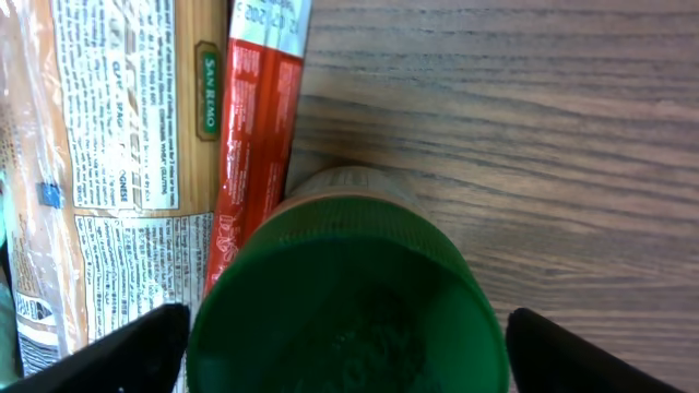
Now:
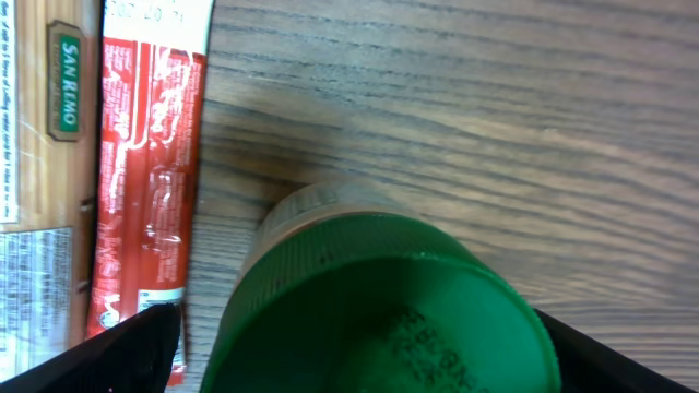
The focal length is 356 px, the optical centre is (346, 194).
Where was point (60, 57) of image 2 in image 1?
[204, 71]
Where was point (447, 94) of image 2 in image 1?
[545, 73]
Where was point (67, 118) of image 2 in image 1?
[209, 121]
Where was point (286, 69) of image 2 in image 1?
[385, 62]
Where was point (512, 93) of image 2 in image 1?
[620, 66]
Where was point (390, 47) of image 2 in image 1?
[485, 32]
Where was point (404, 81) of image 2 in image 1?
[500, 64]
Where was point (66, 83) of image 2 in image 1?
[208, 92]
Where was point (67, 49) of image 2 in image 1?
[208, 64]
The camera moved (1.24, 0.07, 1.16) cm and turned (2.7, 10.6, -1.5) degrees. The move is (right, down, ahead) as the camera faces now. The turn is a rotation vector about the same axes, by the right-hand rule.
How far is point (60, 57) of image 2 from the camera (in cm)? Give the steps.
Match in image 1: (204, 71)
Lens distortion: small
Corrected for the turn = (204, 71) rotated by (-2.7, -10.6, 1.5) degrees = (127, 74)
Disparity in x = 127 - 60 = 67 px
Pixels from centre = 127 - 346 = -219 px
Depth = (focal length * move right - pixels from centre * move ahead) / disparity = (356 * 1.24 - (-219) * 1.16) / 67 = (441.44 - (-254.04)) / 67 = 695.48 / 67 = 10.4 cm
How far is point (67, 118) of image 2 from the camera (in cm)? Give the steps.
Match in image 1: (209, 121)
Lens distortion: small
Corrected for the turn = (209, 121) rotated by (-2.7, -10.6, 1.5) degrees = (130, 128)
Disparity in x = 130 - 67 = 63 px
Pixels from centre = 130 - 346 = -216 px
Depth = (focal length * move right - pixels from centre * move ahead) / disparity = (356 * 1.24 - (-216) * 1.16) / 63 = (441.44 - (-250.56)) / 63 = 692 / 63 = 11.0 cm
